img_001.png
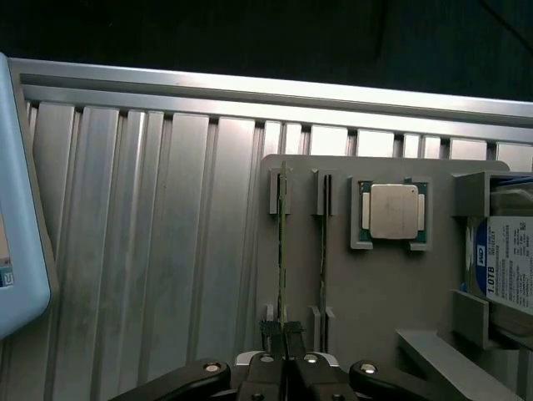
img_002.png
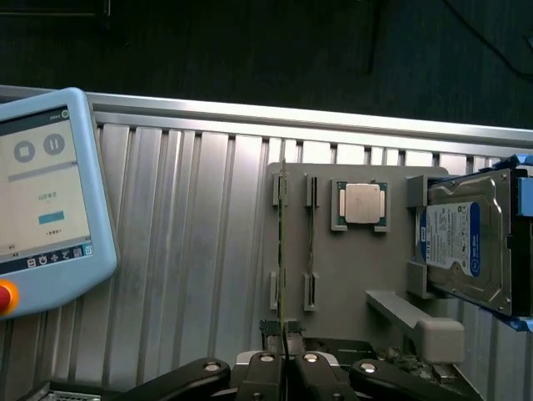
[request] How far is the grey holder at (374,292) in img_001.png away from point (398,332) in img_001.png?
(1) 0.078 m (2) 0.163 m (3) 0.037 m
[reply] 3
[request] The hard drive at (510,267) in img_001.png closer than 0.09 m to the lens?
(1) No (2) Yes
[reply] 1
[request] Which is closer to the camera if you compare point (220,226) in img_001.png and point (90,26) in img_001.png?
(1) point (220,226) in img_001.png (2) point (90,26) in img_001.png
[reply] 1
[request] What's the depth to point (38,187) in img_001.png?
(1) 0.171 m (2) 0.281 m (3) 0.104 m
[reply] 2
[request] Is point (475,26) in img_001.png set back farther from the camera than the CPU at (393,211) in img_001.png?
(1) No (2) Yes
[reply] 2
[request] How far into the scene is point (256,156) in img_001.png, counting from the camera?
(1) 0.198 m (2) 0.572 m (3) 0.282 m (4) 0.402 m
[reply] 3
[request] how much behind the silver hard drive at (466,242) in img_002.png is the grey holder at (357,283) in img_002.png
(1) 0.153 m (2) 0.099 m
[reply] 2
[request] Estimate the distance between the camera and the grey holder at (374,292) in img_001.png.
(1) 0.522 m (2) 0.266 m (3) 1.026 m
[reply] 2
